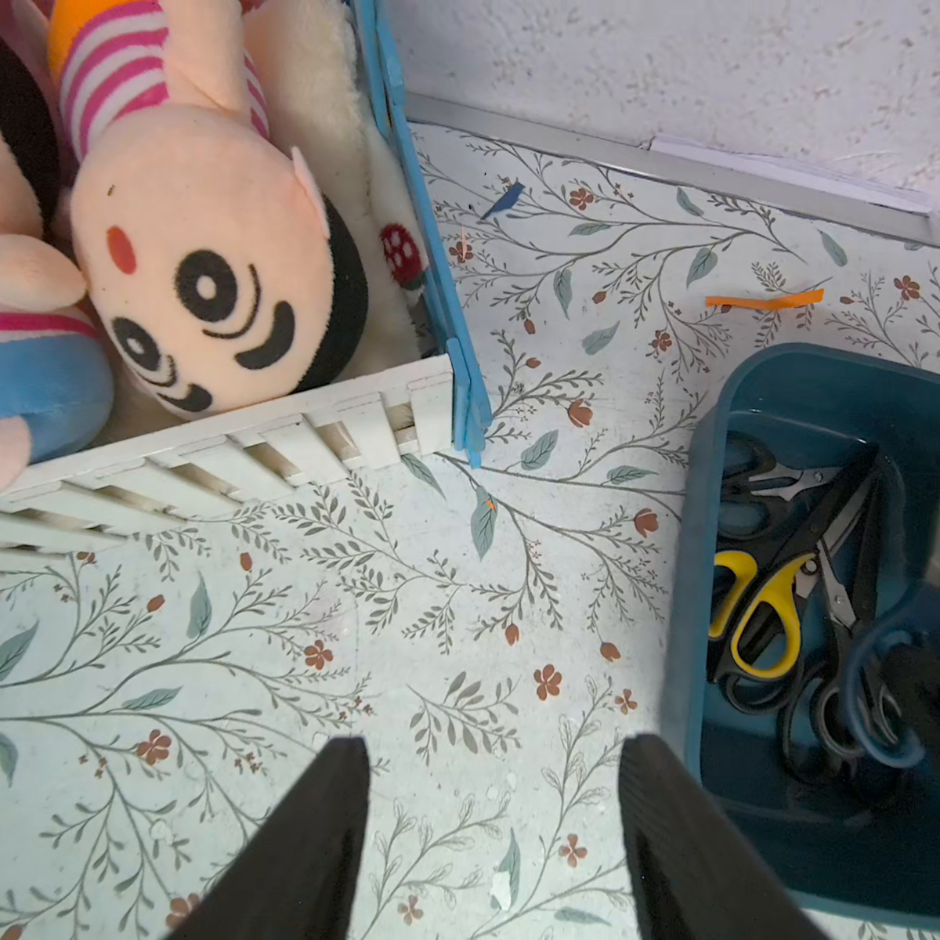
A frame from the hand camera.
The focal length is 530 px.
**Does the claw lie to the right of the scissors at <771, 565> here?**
No.

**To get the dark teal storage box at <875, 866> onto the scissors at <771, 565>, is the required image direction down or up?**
up

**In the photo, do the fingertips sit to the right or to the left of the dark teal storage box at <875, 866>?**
left

